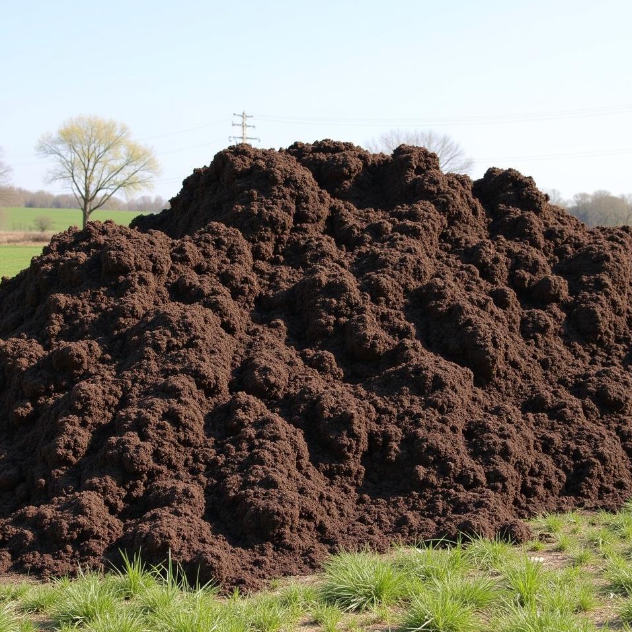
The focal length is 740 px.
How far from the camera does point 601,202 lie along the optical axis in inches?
2427

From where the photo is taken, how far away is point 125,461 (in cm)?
507

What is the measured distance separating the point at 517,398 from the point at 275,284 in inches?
95.4

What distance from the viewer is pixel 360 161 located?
8261 mm

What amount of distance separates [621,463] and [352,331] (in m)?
2.47

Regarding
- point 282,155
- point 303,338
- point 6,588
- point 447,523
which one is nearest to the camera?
point 6,588

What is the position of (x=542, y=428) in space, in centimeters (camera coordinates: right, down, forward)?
(188, 94, 616)

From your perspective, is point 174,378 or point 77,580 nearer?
point 77,580

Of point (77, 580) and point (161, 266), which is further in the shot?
point (161, 266)

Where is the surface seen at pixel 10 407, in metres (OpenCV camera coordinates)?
(-2.46, 0.74, 5.98)

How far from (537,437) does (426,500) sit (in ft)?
4.28

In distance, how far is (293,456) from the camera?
5296mm

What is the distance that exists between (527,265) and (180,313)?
3595mm

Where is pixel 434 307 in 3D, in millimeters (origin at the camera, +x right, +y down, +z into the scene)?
(1077, -81, 6714)

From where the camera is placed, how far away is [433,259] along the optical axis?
7.38m

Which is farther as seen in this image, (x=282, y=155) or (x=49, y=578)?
(x=282, y=155)

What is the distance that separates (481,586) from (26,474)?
333cm

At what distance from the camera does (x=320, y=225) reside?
758 centimetres

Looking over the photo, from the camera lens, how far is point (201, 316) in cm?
620

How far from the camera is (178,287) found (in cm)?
668

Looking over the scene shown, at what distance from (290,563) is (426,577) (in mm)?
876

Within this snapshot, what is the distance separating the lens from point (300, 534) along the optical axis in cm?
486

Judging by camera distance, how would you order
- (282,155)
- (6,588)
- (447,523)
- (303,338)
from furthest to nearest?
(282,155) > (303,338) > (447,523) > (6,588)
